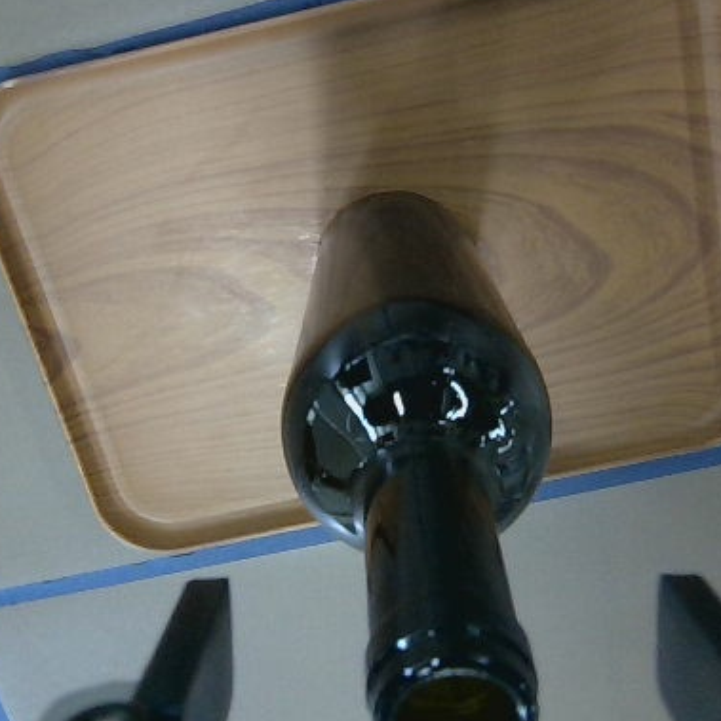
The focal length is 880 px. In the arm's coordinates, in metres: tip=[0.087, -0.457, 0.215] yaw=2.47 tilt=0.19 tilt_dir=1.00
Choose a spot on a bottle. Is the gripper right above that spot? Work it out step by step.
Bottle: pixel (415, 404)
Going straight down, the gripper lands at: (440, 614)
Gap right in the image ≈ -0.001 m
Gap up in the image ≈ 0.016 m
Image right, in the arm's axes = (cos(yaw), sin(yaw)) = (cos(2.47), sin(2.47)) = (-0.783, 0.622)
Image up, in the arm's axes = (-sin(yaw), cos(yaw)) = (-0.622, -0.783)
Move = gap right × image right + gap up × image up = -0.001 × (-0.783, 0.622) + 0.016 × (-0.622, -0.783) = (-0.009, -0.013) m
New position = tip + move = (0.087, -0.457) + (-0.009, -0.013) = (0.078, -0.470) m
Distance to move = √((-0.009)² + (-0.013)²) = 0.016 m
Lined up (within 0.02 m)? 0.016 < 0.02, so yes
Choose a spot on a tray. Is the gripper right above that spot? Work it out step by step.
Tray: pixel (554, 96)
Going straight down, the gripper lands at: (440, 614)
Gap right in the image ≈ 0.067 m
Gap up in the image ≈ 0.072 m
Image right, in the arm's axes = (cos(yaw), sin(yaw)) = (cos(2.47), sin(2.47)) = (-0.783, 0.622)
Image up, in the arm's axes = (-sin(yaw), cos(yaw)) = (-0.622, -0.783)
Move = gap right × image right + gap up × image up = 0.067 × (-0.783, 0.622) + 0.072 × (-0.622, -0.783) = (-0.097, -0.015) m
New position = tip + move = (0.087, -0.457) + (-0.097, -0.015) = (-0.010, -0.472) m
Distance to move = √((-0.097)² + (-0.015)²) = 0.098 m
Lined up (within 0.02 m)? 0.098 ≥ 0.02, so no
